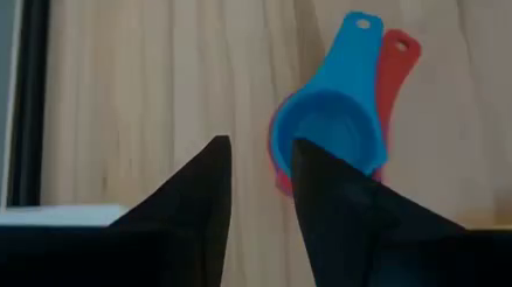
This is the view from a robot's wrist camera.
Question: If you cropped rows off the bottom of the photo one at a time, which of the light blue cup at 331,119 or the red cup at 394,67 would disappear first?
Answer: the light blue cup

Question: Would the red cup at 394,67 be right of centre in a horizontally flipped copy of this image?
Answer: no

Question: Holding the light blue cup at 331,119 still, which way must the gripper be shifted, left or right as the camera sees it, to end up at the light blue cup at 331,119?
Answer: right

